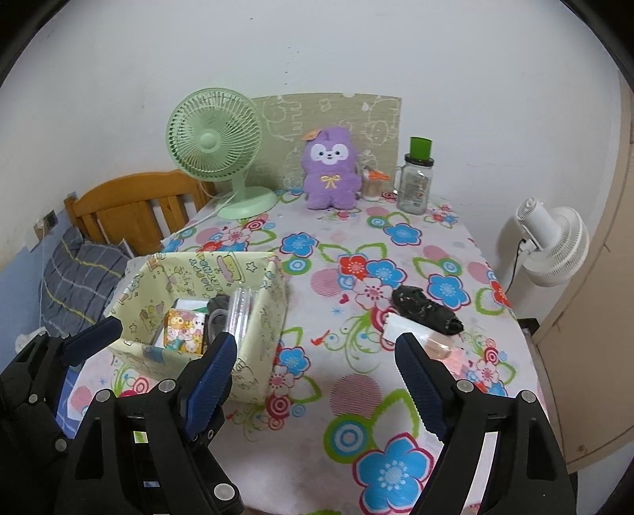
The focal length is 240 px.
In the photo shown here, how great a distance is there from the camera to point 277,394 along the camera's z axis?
252mm

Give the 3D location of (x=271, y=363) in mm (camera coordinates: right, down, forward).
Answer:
(-49, 104, 261)

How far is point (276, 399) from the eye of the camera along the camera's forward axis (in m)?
0.246

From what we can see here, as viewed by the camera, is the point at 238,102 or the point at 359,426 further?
the point at 238,102

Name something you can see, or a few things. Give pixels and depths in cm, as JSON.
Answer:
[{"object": "box", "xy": [254, 372], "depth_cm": 20.2}, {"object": "cloth", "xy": [426, 309], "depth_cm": 30.1}, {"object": "toy", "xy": [331, 174], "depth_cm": 54.2}, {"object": "green fan", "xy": [216, 139], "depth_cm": 40.3}]

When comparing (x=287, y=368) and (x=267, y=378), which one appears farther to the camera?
(x=287, y=368)

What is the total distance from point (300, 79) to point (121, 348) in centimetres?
67.5

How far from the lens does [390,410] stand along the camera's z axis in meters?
0.229

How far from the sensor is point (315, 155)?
0.548 m

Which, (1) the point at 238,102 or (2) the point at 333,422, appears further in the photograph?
(1) the point at 238,102

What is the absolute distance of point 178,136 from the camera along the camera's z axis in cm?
40.1

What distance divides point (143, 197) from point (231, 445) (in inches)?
34.50

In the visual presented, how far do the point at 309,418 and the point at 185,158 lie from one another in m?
0.531

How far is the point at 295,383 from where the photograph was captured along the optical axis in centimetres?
26.2

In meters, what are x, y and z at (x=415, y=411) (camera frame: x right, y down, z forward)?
(0.112, 0.157, 0.223)

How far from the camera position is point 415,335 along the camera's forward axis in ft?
0.910

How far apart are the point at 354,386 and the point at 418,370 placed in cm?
19.2

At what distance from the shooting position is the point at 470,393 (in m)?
0.064
